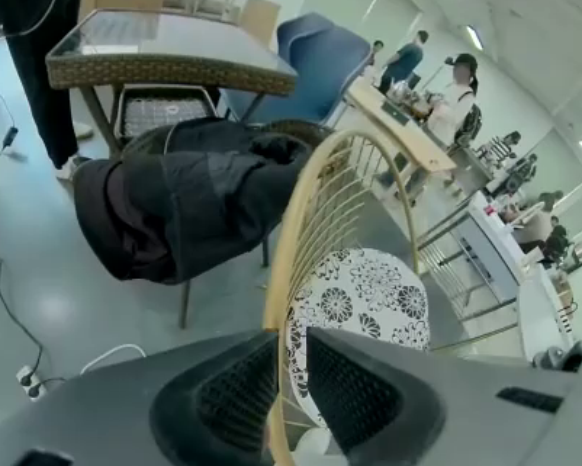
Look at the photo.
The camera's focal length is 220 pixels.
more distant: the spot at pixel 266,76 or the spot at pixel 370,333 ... The spot at pixel 266,76.
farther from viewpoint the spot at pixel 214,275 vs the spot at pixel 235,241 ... The spot at pixel 214,275.
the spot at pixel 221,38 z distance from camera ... 54.6 centimetres.
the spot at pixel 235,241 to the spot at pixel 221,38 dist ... 72.5 centimetres.
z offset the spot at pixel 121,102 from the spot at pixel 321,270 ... 19.5 centimetres.
